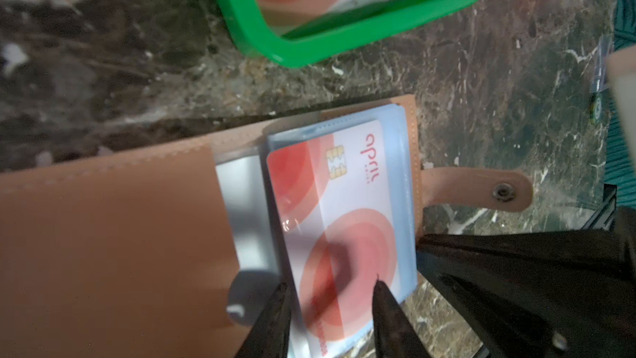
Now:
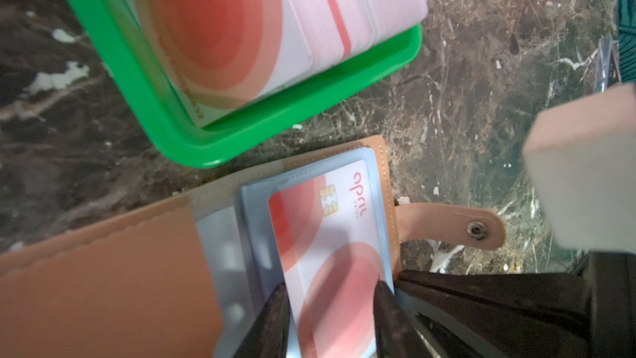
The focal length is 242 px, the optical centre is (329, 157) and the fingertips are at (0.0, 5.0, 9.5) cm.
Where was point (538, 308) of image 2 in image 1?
[576, 259]
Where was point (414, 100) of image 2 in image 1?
[445, 65]
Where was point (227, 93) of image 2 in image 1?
[289, 7]
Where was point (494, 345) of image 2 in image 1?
[533, 293]
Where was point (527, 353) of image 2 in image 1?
[571, 297]
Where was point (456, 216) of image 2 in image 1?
[482, 179]
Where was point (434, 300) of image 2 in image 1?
[463, 258]
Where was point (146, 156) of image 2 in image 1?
[188, 76]
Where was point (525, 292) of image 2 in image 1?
[561, 246]
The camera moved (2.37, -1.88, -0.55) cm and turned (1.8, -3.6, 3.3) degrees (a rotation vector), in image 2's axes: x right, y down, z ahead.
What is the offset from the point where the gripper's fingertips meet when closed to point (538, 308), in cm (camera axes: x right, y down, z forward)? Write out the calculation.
Same point in image 1: (576, 259)
Lens distortion: small
Without the rotation = (576, 259) rotated by (-1.8, 3.6, -3.3) degrees = (619, 260)
Disparity in x = 619 - 538 = 81 px
Pixels from centre = 619 - 329 = 290 px
Depth = (focal length · move right - pixels from centre · move ahead) / disparity = (242 · 2.37 - 290 · (-0.55)) / 81 = (573.54 - (-159.5)) / 81 = 733.04 / 81 = 9.0 cm
Right of the camera ≈ 7.8 cm
Down from the camera ≈ 5.3 cm
Offset = (right, down, depth) - fingertips = (7.8, 5.3, 9.0) - (0.0, 5.0, 9.5) = (7.8, 0.3, -0.5) cm
Between the fingers? no
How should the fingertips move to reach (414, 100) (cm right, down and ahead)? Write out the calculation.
Same point in image 1: (445, 65)
Lens distortion: small
Without the rotation = (445, 65) rotated by (-1.8, 3.6, -3.3) degrees = (457, 64)
Disparity in x = 457 - 414 = 43 px
Pixels from centre = 457 - 329 = 128 px
Depth = (focal length · move right - pixels from centre · move ahead) / disparity = (242 · 2.37 - 128 · (-0.55)) / 43 = (573.54 - (-70.4)) / 43 = 643.94 / 43 = 15.0 cm
Right of the camera = (x - centre x) · depth / focal length = (414 - 329) · 15.0 / 242 = 5.3 cm
Down from the camera = (y - centre y) · depth / focal length = (100 - 157) · 15.0 / 242 = -3.5 cm
Offset = (right, down, depth) - fingertips = (5.3, -3.5, 15.0) - (0.0, 5.0, 9.5) = (5.3, -8.5, 5.5) cm
Between the fingers? no
